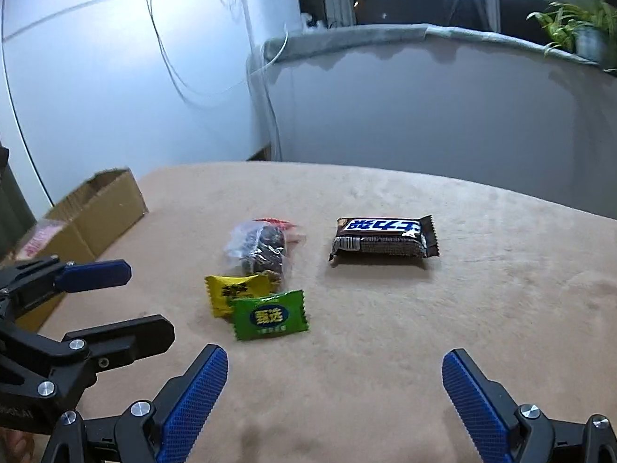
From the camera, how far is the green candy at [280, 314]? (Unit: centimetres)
17 centimetres
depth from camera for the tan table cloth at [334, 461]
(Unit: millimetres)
113 millimetres
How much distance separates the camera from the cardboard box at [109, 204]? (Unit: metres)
0.26 metres
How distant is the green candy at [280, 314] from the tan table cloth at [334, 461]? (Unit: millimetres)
91 millimetres
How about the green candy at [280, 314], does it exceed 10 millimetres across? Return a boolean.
true
